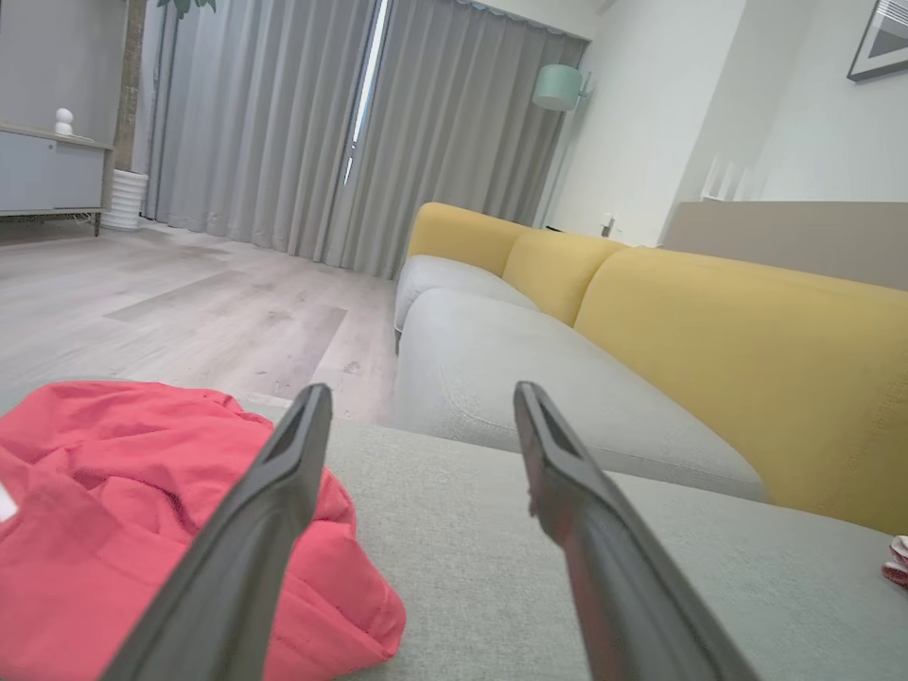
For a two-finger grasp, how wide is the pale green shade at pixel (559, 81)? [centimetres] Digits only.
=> 28.6
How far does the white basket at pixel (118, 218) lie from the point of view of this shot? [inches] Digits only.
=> 108.9
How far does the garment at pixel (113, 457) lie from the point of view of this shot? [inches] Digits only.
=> 11.1
